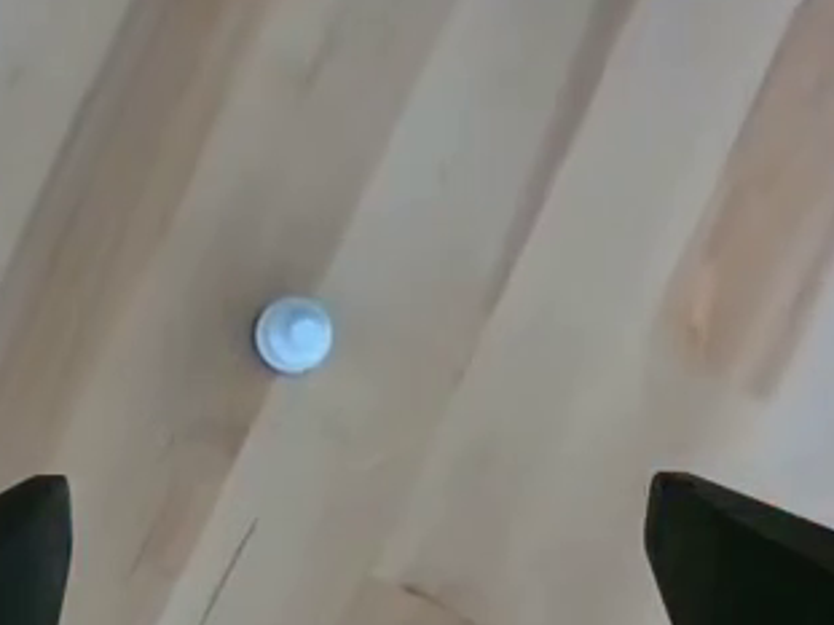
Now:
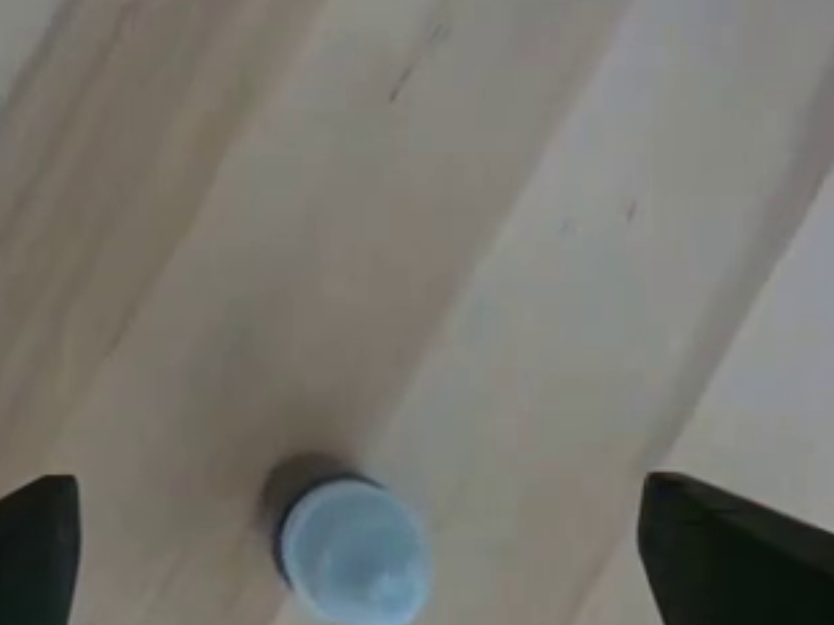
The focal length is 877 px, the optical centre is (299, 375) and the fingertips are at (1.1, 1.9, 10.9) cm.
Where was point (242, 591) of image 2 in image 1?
[242, 392]
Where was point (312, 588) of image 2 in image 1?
[272, 354]
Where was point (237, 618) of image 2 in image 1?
[240, 408]
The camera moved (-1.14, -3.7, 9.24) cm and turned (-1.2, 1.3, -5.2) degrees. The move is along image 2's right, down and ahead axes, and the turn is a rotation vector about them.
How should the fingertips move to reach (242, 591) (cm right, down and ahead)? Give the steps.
Match in image 1: (242, 392)
Lens distortion: small
Without the rotation = (242, 392) rotated by (1.2, -1.3, 5.2) degrees = (222, 368)
Shift in y = 368 − 591 = -223 px
Pixels from centre = 368 − 375 = -7 px
Depth = (focal length × move down − pixels from centre × move ahead) ÷ shift = (877 × (-3.7) − (-7) × 9.24) ÷ (-223) = (-3244.9 − (-64.68)) ÷ (-223) = -3180.22 ÷ (-223) = 14.3 cm
Right of the camera = (x − centre x) × depth ÷ focal length = (242 − 299) × 14.3 ÷ 877 = -0.9 cm
Down from the camera = (y − centre y) × depth ÷ focal length = (591 − 375) × 14.3 ÷ 877 = 3.5 cm
From the fingertips = (right, down, depth) − fingertips = (-0.9, 3.5, 14.3) − (1.1, 1.9, 10.9) = (-2.0, 1.6, 3.4) cm
Is that point where the fingertips would close? no
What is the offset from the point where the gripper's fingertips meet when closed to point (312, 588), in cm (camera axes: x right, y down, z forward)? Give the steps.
Match in image 1: (272, 354)
Lens distortion: small
Without the rotation = (272, 354) rotated by (1.2, -1.3, 5.2) degrees = (255, 332)
Shift in y = 332 − 588 = -256 px
Pixels from centre = 332 − 375 = -43 px
Depth = (focal length × move down − pixels from centre × move ahead) ÷ shift = (877 × (-3.7) − (-43) × 9.24) ÷ (-256) = (-3244.9 − (-397.32)) ÷ (-256) = -2847.58 ÷ (-256) = 11.1 cm
Right of the camera = (x − centre x) × depth ÷ focal length = (312 − 299) × 11.1 ÷ 877 = 0.2 cm
Down from the camera = (y − centre y) × depth ÷ focal length = (588 − 375) × 11.1 ÷ 877 = 2.7 cm
From the fingertips = (right, down, depth) − fingertips = (0.2, 2.7, 11.1) − (1.1, 1.9, 10.9) = (-0.9, 0.8, 0.2) cm
Is that point where the fingertips would close? yes
